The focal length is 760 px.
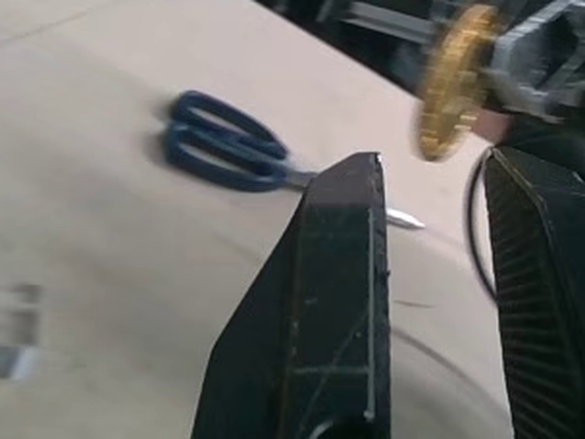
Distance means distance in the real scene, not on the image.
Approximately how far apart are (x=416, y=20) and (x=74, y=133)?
26.1 cm

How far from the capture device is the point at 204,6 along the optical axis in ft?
2.027

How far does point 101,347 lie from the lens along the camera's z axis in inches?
11.90

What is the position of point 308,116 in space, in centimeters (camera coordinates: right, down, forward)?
(1.2, -7.4, 53.8)

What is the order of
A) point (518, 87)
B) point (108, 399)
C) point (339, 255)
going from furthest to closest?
1. point (108, 399)
2. point (518, 87)
3. point (339, 255)

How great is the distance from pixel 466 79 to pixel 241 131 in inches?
14.60

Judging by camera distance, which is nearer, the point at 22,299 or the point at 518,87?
the point at 518,87

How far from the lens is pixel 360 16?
188 millimetres

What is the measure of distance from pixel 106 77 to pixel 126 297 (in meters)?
0.176

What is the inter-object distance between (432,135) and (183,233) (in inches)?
11.05

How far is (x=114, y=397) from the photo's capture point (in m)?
0.288

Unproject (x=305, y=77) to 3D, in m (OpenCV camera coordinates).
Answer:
(0.010, -0.112, 0.595)

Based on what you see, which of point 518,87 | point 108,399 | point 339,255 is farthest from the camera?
point 108,399

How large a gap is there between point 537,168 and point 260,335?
0.042 meters

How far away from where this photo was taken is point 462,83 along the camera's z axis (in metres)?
0.107

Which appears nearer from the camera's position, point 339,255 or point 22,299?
point 339,255

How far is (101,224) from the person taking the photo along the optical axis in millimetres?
357

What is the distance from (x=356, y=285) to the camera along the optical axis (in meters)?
0.069

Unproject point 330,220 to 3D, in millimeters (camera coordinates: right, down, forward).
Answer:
(4, 0, 78)

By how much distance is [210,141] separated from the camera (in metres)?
0.442

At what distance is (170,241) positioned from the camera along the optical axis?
369 mm

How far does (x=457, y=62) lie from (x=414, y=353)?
0.985ft
